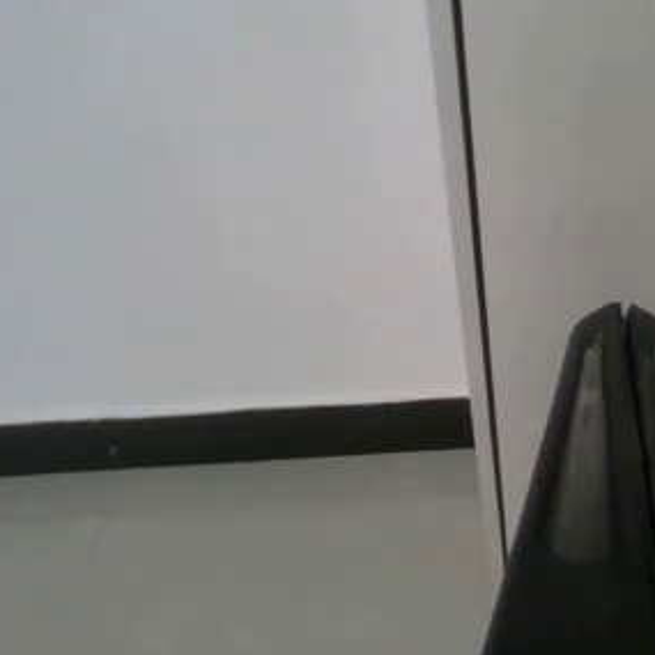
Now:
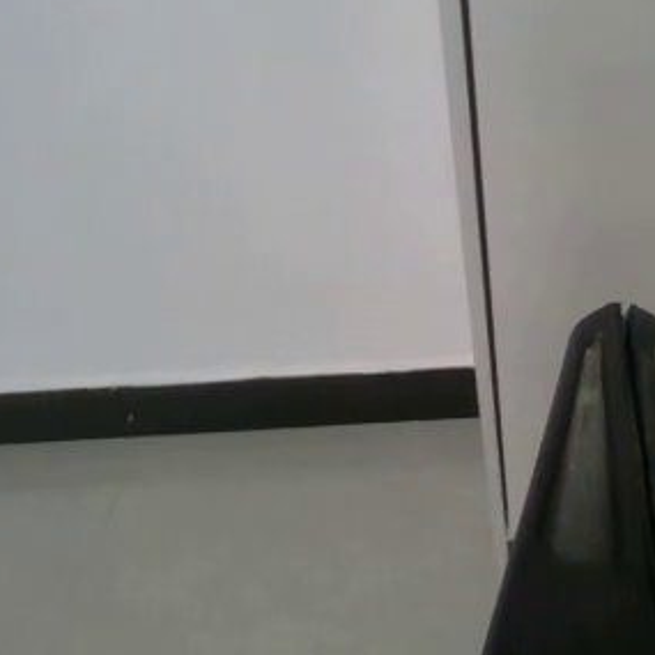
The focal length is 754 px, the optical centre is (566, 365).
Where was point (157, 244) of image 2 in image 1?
[137, 274]
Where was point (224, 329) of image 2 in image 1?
[209, 360]
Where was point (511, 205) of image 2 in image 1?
[507, 257]
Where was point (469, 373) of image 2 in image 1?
[465, 402]
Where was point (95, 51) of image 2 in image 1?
[67, 74]
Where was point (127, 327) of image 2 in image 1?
[108, 358]
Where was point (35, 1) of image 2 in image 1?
[2, 21]
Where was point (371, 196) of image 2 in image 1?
[362, 223]
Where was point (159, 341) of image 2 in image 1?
[142, 372]
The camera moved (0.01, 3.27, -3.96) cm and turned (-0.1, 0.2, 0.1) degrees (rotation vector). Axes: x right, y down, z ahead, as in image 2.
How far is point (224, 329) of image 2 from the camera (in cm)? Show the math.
Same point in image 1: (209, 360)
Lens distortion: small
Corrected for the turn = (209, 360) rotated by (0.1, -0.2, -0.1) degrees = (206, 359)
Parallax in y = 359 - 329 = 30 px
Pixels from centre = 359 - 365 = -6 px
Depth = (focal length × move down - pixels from centre × move ahead) / parallax = (754 × 3.27 - (-6) × (-3.96)) / 30 = (2465.58 - 23.76) / 30 = 2441.82 / 30 = 81.4 cm
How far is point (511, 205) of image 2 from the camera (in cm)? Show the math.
Same point in image 1: (507, 257)
Lens distortion: small
Corrected for the turn = (507, 257) rotated by (0.1, -0.2, -0.1) degrees = (504, 256)
Parallax in y = 256 - 205 = 51 px
Pixels from centre = 256 - 365 = -109 px
Depth = (focal length × move down - pixels from centre × move ahead) / parallax = (754 × 3.27 - (-109) × (-3.96)) / 51 = (2465.58 - 431.64) / 51 = 2033.94 / 51 = 39.9 cm
